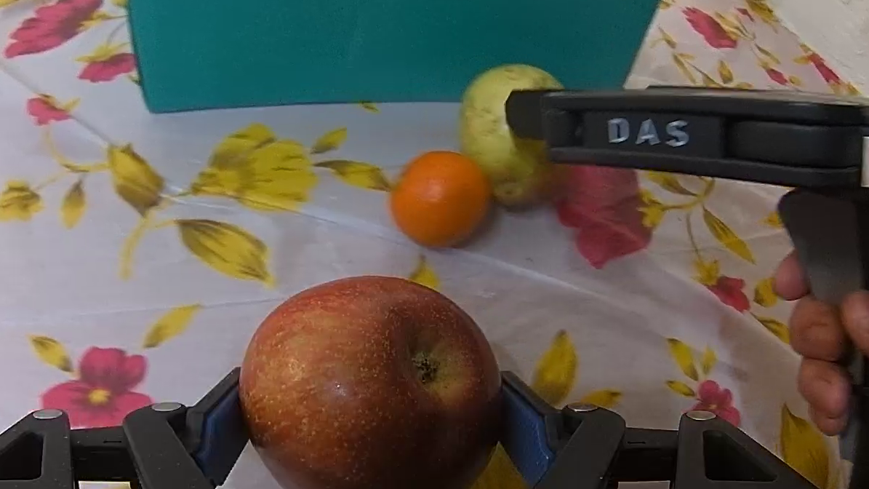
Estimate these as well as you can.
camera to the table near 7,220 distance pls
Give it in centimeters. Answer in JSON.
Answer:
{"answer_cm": 21.5}
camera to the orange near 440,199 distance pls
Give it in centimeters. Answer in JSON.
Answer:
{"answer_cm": 21.2}
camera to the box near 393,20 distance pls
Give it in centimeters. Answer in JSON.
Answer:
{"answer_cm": 24.6}
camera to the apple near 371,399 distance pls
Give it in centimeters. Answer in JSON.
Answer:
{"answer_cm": 10.1}
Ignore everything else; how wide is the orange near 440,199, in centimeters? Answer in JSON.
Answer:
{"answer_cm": 3.9}
